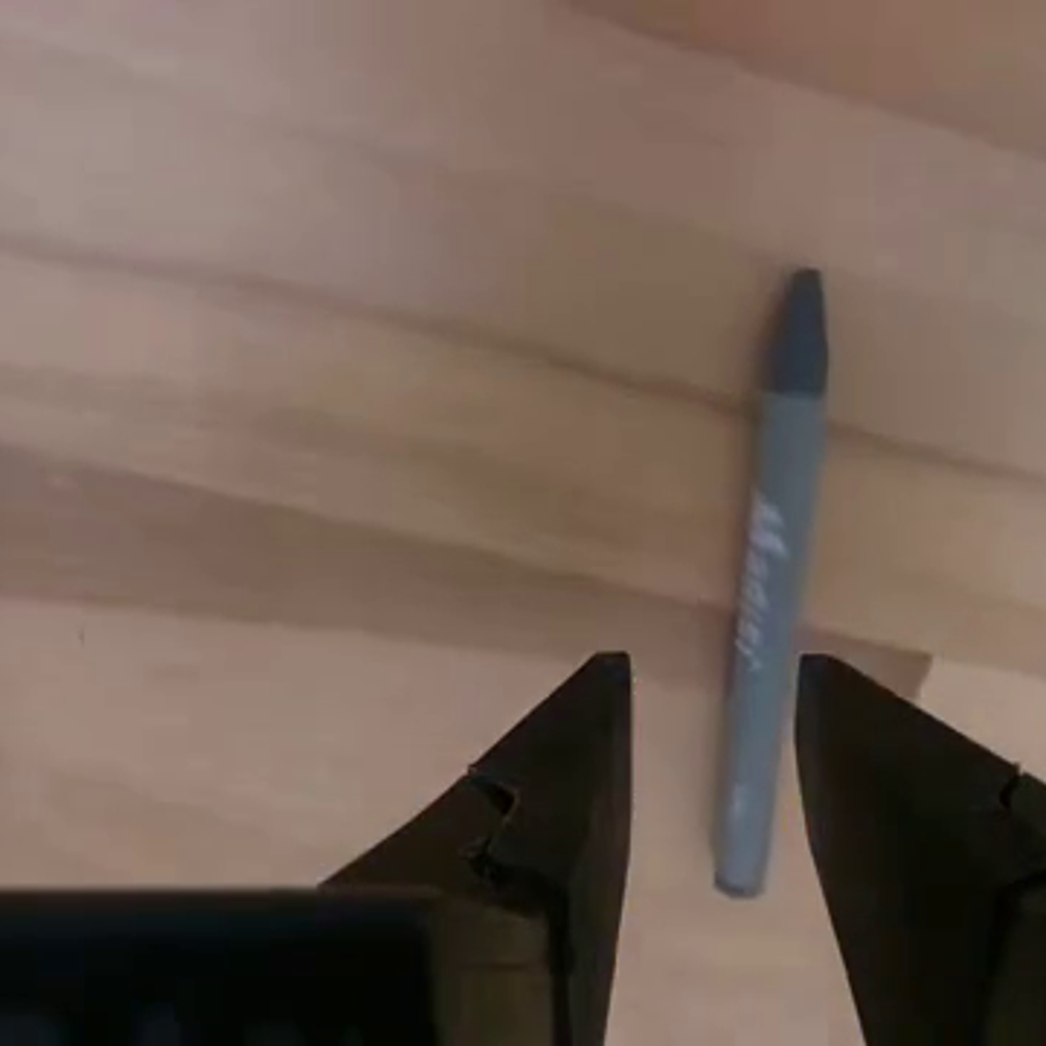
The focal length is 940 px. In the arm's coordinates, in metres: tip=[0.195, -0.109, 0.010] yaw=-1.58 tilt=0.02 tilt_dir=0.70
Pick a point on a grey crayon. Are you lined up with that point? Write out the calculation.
Grey crayon: at (794, 425)
Going straight down, the gripper lands at: (713, 612)
Gap right in the image ≈ 0.009 m
Gap up in the image ≈ 0.027 m
Image right, in the arm's axes = (cos(yaw), sin(yaw)) = (cos(-1.58), sin(-1.58)) = (-0.009, -1.000)
Image up, in the arm's axes = (-sin(yaw), cos(yaw)) = (1.000, -0.009)
Move = gap right × image right + gap up × image up = 0.009 × (-0.009, -1.000) + 0.027 × (1.000, -0.009) = (0.027, -0.009) m
Goal = tip + move = (0.195, -0.109) + (0.027, -0.009) = (0.222, -0.118) m
Length of the move = √(0.027² + (-0.009)²) = 0.028 m
Lined up (within 0.02 m)? 0.028 ≥ 0.02, so no
